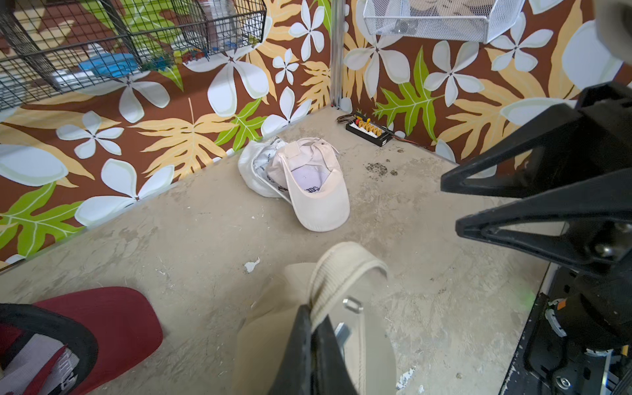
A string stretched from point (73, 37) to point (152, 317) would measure 464 millimeters.
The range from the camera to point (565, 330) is 321 millimeters.
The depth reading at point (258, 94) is 667 millimeters.
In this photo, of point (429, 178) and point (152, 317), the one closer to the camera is point (152, 317).
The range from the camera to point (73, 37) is 379 millimeters.
